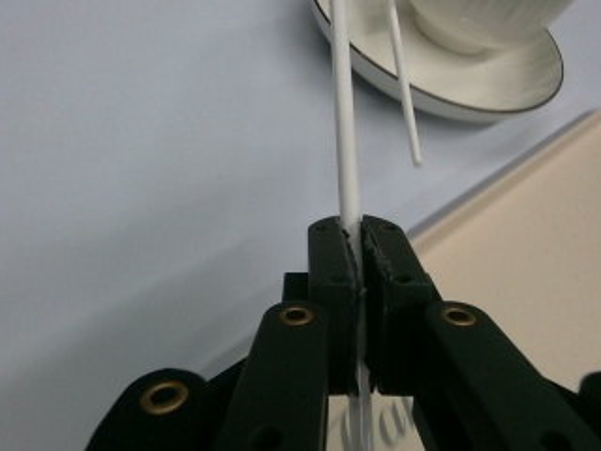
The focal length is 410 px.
Prompt: What distance separates the held chopstick at pixel (346, 121) from the spot at pixel (184, 138)?
a. 15.6 centimeters
b. 10.7 centimeters
c. 7.4 centimeters
d. 22.7 centimeters
Response: b

Prompt: What distance separates the bowl at pixel (489, 19) from the plate at pixel (517, 83)?
a. 2.2 centimeters
b. 6.0 centimeters
c. 3.6 centimeters
Response: b

Prompt: What distance separates the spot at pixel (389, 339) from the spot at pixel (541, 40)?
a. 54.6 centimeters
b. 30.7 centimeters
c. 9.7 centimeters
d. 17.3 centimeters
Response: b

Prompt: What distance separates the spot at pixel (558, 124) from the spot at pixel (376, 44)?
a. 7.4 centimeters
b. 28.5 centimeters
c. 3.8 centimeters
d. 14.5 centimeters
Response: d

Prompt: What distance separates the spot at pixel (470, 224) from the spot at pixel (8, 412)?
a. 13.4 centimeters
b. 21.2 centimeters
Response: b

Prompt: Hey, which is nearer the camera, the held chopstick at pixel (346, 121) or the bowl at pixel (489, 19)?
a. the bowl
b. the held chopstick
Response: b

Prompt: is the spot at pixel (184, 138) more distant from the lens than the plate at pixel (517, 83)
a. No
b. Yes
Response: a

Prompt: What's the distance from my viewpoint to the spot at pixel (376, 44)?
a. 45.6 centimeters
b. 16.2 centimeters
c. 27.1 centimeters
d. 76.5 centimeters
Response: c

